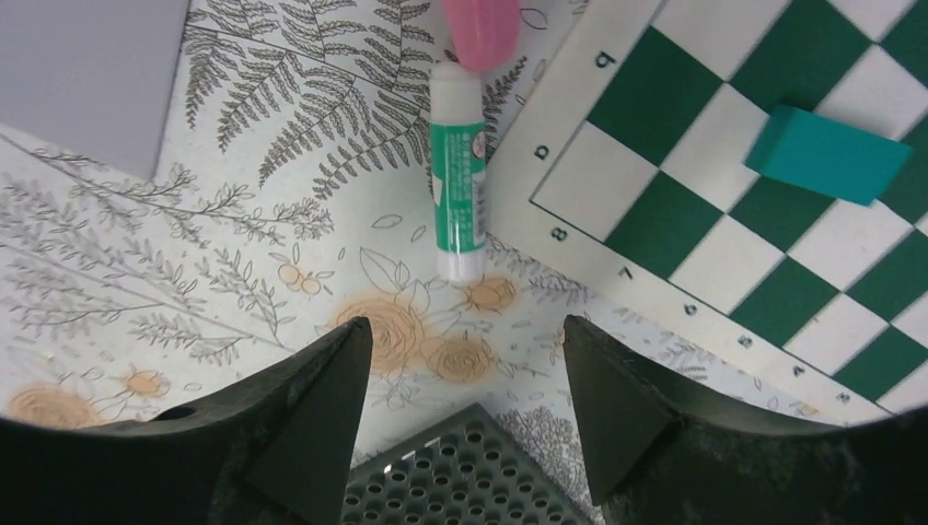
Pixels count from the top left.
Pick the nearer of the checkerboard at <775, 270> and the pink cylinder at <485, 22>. That would be the pink cylinder.
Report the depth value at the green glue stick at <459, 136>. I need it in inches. That's 6.2 inches.
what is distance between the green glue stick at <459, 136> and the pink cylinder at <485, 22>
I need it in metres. That's roughly 0.036 metres.
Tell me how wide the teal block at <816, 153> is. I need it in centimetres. Just about 2.5 centimetres.
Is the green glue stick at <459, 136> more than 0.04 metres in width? Nope.
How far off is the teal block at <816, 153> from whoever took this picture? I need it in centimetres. Maybe 17.0 centimetres.
